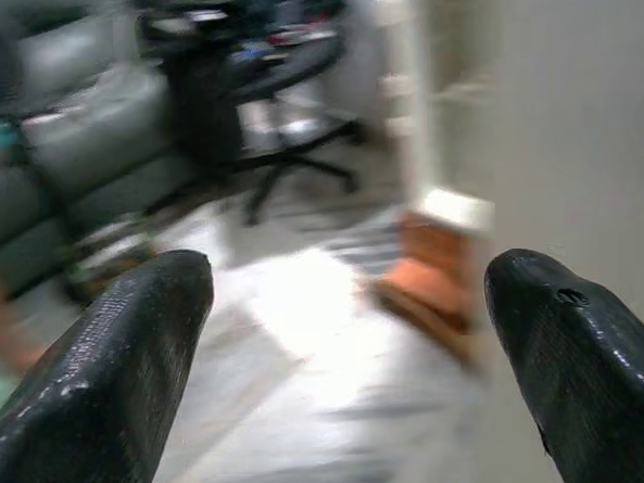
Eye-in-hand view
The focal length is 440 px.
Pixel (606, 361) is how far from the camera in centimeters? Answer in JSON. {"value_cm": 6.2}
Pixel (624, 445) is how far from the camera in centimeters? Answer in JSON. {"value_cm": 5.9}
Pixel (505, 295) is how far from the camera in centimeters? Answer in JSON. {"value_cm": 9.1}
